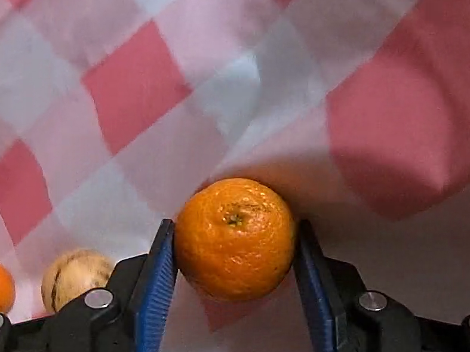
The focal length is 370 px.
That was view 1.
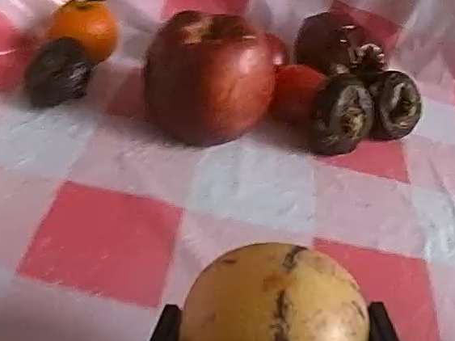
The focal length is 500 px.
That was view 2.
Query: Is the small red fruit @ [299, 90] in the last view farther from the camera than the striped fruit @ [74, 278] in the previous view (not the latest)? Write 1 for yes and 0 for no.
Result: 1
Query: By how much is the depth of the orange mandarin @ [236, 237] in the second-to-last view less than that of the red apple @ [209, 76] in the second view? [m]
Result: 0.121
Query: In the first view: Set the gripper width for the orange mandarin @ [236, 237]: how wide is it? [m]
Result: 0.035
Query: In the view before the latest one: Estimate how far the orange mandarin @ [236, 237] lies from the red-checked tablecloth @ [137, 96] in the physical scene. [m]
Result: 0.114
